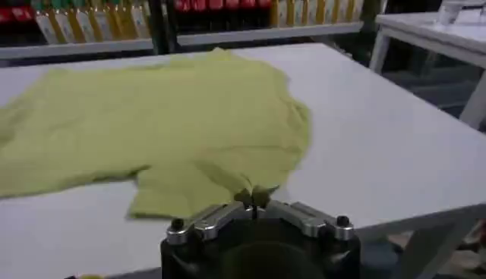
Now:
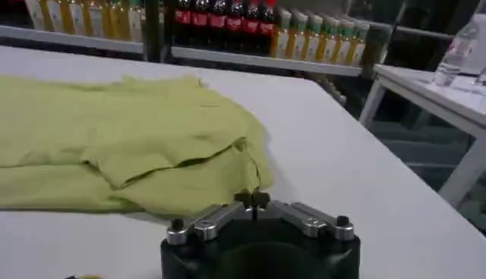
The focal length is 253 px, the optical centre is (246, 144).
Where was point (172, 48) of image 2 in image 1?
[178, 37]
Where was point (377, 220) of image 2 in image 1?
[409, 144]
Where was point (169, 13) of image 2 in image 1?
[169, 4]
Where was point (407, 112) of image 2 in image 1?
[412, 59]
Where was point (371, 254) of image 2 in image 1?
[409, 167]
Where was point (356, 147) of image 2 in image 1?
[378, 93]
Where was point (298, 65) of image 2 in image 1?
[300, 31]
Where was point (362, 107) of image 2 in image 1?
[369, 61]
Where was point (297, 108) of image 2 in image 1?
[316, 70]
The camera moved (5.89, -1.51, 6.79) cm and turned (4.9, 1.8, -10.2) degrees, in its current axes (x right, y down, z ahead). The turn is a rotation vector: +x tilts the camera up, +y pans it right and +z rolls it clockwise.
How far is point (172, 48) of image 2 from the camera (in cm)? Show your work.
In image 1: (178, 37)
Lens distortion: small
Without the rotation = (178, 37) rotated by (-4.9, -1.8, 10.2) degrees = (190, 50)
Disparity in x = 190 - 172 = 18 px
Pixels from centre = 190 - 246 = -56 px
Depth = (focal length · move right - pixels from centre · move ahead) / disparity = (253 · 5.89 - (-56) · 6.79) / 18 = (1490.17 - (-380.24)) / 18 = 1870.41 / 18 = 103.9 cm
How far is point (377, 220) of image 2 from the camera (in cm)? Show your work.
In image 1: (409, 144)
Lens distortion: small
Without the rotation = (409, 144) rotated by (-4.9, -1.8, 10.2) degrees = (395, 193)
Disparity in y = 193 - 220 = -27 px
Pixels from centre = 193 - 144 = 49 px
Depth = (focal length · move down - pixels from centre · move ahead) / disparity = (253 · (-1.51) - 49 · 6.79) / (-27) = (-382.03 - 332.71) / (-27) = -714.74 / (-27) = 26.5 cm
